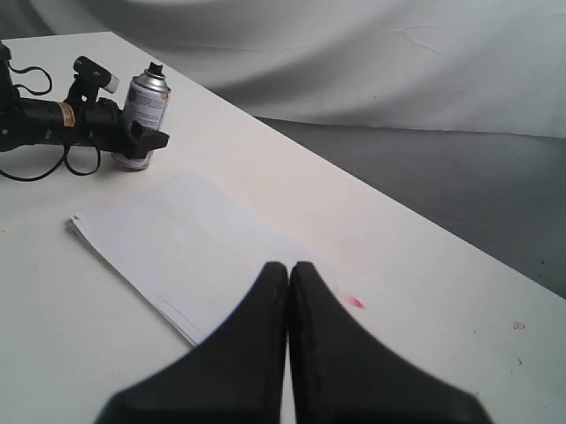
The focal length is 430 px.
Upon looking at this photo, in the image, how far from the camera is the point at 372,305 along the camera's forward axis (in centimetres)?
59.7

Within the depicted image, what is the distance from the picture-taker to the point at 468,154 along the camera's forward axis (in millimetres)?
1001

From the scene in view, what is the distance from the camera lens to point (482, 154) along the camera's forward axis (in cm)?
98.4

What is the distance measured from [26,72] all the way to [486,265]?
92.7 cm

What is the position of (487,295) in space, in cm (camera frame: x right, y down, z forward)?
(31.5, 15.6, 67.4)

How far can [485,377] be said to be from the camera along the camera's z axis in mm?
545

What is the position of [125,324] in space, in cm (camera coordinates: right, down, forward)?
(-17.1, 14.3, 47.8)

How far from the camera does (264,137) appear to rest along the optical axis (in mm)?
904

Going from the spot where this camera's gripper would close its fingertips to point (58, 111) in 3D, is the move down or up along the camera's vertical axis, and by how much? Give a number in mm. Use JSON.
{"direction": "up", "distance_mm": 140}

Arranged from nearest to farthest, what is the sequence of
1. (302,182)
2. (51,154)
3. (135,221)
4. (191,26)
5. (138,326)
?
(138,326) → (135,221) → (51,154) → (302,182) → (191,26)

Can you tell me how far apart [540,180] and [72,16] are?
1.445 metres

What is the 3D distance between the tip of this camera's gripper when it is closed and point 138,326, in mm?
409

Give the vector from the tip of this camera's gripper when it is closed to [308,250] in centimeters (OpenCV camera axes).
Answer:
(3.7, 5.1, 53.1)

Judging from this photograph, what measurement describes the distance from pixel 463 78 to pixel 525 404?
25.74 inches

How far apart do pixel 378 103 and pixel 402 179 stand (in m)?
0.206

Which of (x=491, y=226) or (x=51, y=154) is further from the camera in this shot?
(x=491, y=226)

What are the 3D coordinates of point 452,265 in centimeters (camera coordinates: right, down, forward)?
(27.7, 11.7, 71.4)

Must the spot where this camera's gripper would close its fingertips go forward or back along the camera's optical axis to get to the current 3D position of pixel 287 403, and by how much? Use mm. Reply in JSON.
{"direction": "forward", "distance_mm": 334}

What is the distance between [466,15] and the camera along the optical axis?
34.91 inches

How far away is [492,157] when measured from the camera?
0.975m

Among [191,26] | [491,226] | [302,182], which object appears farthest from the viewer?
[191,26]

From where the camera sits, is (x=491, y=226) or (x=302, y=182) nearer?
(x=302, y=182)

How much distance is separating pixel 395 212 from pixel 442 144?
1.046ft

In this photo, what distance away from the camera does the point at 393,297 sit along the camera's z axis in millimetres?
619

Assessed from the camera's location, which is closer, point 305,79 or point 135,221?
point 135,221

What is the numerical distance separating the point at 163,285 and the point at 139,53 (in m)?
0.754

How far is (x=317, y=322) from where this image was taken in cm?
8.3
